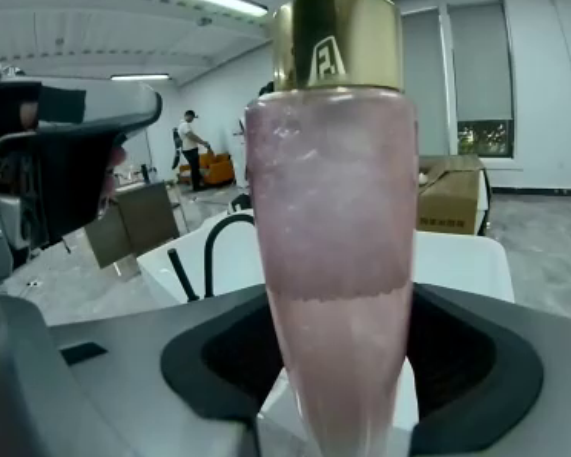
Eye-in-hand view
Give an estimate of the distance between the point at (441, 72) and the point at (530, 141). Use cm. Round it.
144
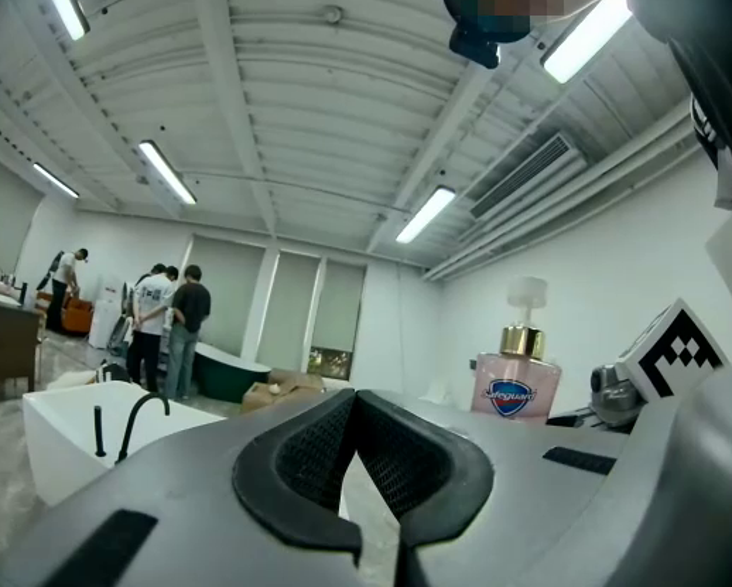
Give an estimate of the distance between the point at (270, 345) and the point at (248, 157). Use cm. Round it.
275
